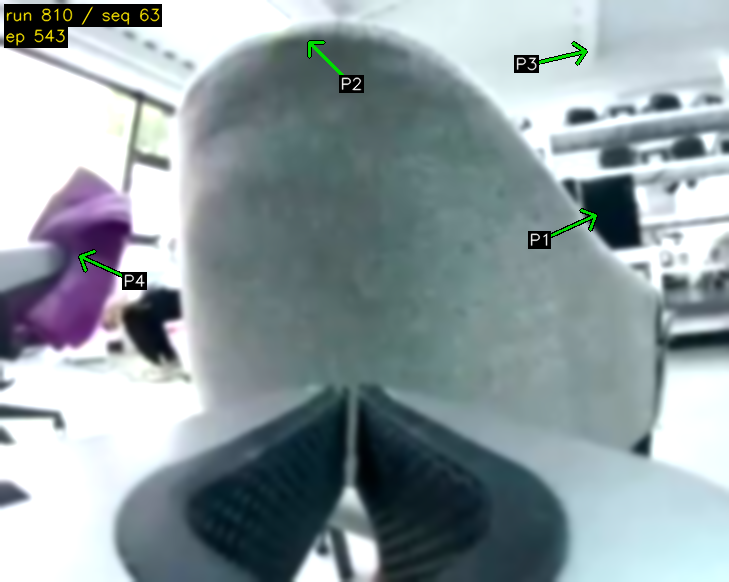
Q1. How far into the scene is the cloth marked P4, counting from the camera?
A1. That's 0.23 m.

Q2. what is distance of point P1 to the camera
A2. 2.05 m.

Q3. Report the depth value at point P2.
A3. Approximately 0.16 m.

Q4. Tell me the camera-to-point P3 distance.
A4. Approximately 2.76 m.

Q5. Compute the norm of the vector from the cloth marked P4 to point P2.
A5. My estimate is 0.22 m.

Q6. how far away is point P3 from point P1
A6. It comes to 2.12 m.

